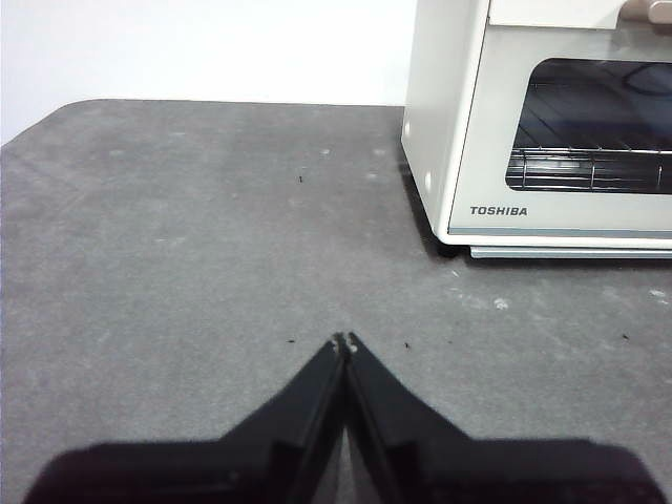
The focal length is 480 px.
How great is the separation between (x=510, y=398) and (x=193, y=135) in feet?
1.639

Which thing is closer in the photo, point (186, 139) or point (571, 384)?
point (571, 384)

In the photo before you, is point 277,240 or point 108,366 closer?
point 108,366

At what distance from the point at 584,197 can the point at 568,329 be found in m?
0.095

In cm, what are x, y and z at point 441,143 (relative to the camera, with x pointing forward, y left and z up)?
(34.1, -7.0, 7.8)

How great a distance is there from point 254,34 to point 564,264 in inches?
21.09

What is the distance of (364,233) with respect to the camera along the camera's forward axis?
417mm

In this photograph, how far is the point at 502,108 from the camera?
302 millimetres

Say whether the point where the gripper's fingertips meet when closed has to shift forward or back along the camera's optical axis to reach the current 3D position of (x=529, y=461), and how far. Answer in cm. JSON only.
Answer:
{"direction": "back", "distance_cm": 7.0}

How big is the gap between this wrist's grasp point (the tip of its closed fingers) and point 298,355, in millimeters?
175

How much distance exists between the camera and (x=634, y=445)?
9.68 inches

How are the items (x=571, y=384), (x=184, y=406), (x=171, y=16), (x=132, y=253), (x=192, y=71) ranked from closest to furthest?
(x=184, y=406), (x=571, y=384), (x=132, y=253), (x=171, y=16), (x=192, y=71)

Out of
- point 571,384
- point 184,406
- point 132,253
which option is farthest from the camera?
point 132,253

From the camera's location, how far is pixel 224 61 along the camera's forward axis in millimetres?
704

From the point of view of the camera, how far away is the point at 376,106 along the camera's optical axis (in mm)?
743

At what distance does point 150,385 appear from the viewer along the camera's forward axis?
27.0cm

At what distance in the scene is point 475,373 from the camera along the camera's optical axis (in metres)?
0.285

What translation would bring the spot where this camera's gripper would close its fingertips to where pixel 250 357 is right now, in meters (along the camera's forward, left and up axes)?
(0.167, 0.058, -0.034)

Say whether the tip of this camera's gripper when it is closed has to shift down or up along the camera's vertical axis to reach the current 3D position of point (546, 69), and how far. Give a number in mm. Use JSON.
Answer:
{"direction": "up", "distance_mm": 141}

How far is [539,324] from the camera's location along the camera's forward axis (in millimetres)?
322

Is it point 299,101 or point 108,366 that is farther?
point 299,101

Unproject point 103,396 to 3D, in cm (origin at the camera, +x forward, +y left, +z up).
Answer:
(26.3, 13.1, -7.9)

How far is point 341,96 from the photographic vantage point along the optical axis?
0.745 metres

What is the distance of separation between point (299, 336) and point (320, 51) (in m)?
0.531

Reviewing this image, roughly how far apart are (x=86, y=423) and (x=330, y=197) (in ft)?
0.960

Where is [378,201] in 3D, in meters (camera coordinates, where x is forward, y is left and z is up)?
(0.472, -0.035, 0.051)

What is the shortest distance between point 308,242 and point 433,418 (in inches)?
12.75
